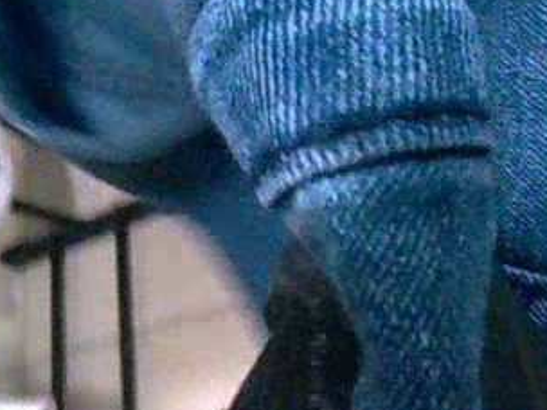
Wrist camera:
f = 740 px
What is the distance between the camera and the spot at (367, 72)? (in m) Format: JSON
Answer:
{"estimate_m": 0.064}
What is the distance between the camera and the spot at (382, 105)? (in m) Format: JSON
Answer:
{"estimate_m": 0.062}
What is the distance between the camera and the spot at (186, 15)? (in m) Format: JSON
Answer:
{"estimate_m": 0.082}
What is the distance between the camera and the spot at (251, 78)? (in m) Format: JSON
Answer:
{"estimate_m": 0.071}
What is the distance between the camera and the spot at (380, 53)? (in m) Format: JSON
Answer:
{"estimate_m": 0.064}
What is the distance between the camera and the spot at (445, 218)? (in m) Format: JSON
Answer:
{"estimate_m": 0.060}
